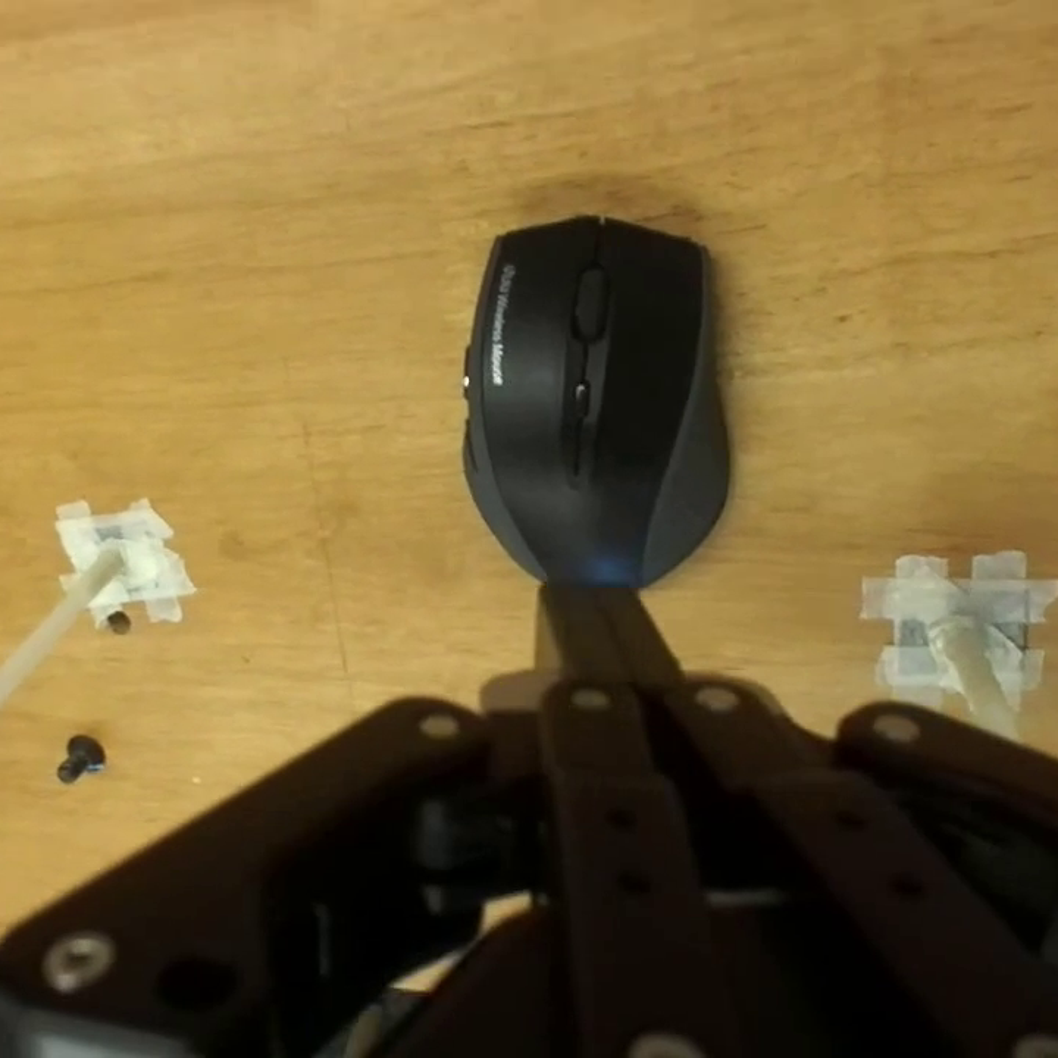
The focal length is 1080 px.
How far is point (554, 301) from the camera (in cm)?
26.4
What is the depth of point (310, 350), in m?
0.319
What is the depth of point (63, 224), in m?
0.324
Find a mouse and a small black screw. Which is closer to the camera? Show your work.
Mouse: pixel (594, 368), depth: about 26.3 cm
Small black screw: pixel (84, 758), depth: about 39.7 cm
Comparison: 26.3 < 39.7
Closer to the camera: mouse
